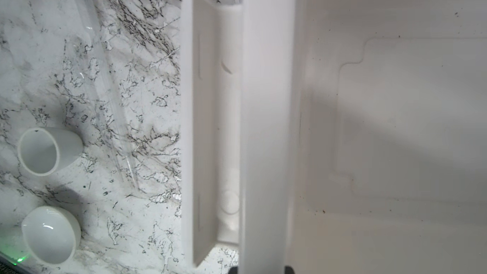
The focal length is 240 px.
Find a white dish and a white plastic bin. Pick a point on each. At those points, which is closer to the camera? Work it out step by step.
White dish: at (50, 228), depth ≈ 26.6 cm
White plastic bin: at (445, 73), depth ≈ 23.0 cm
Depths: 23.0 < 26.6
Closer to the camera: white plastic bin
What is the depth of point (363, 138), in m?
0.247
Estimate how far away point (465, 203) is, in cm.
24.6
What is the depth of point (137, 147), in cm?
25.5
